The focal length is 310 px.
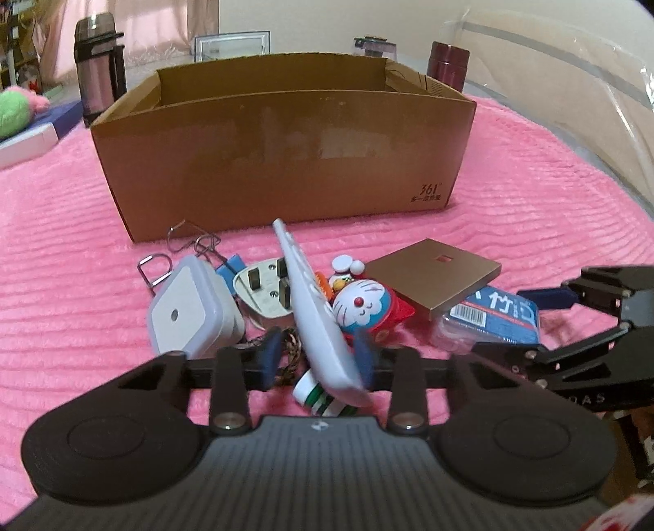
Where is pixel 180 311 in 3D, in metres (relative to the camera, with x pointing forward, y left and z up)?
(0.166, 0.082, -0.031)

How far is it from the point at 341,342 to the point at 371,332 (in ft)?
0.147

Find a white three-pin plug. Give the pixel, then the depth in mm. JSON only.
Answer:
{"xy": [265, 294], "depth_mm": 205}

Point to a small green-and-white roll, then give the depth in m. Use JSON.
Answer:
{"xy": [319, 398], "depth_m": 0.152}

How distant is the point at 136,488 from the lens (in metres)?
0.035

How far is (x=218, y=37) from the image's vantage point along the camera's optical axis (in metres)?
0.662

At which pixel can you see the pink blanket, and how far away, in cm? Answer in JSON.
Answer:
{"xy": [510, 196], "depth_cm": 37.2}

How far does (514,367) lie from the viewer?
0.480 ft

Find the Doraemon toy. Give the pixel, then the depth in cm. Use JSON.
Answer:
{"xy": [364, 306], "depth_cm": 18.0}

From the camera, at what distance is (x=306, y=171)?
0.822 ft

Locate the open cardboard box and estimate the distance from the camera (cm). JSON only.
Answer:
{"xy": [286, 163], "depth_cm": 24.0}

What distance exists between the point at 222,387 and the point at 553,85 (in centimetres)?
144.1

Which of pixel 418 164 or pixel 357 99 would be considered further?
pixel 418 164

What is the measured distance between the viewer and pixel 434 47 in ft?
2.129

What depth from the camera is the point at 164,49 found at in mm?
1480

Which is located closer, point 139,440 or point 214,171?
point 139,440

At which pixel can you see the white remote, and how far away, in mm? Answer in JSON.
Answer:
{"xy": [314, 315], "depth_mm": 148}

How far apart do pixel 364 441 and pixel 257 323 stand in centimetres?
16.1

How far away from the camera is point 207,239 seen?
10.56 inches

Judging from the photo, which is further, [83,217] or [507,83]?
[507,83]

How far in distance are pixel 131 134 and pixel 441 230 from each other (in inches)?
11.65

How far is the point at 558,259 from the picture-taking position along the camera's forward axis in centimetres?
28.2

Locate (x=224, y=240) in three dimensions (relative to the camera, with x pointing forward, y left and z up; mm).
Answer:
(268, 86, 17)
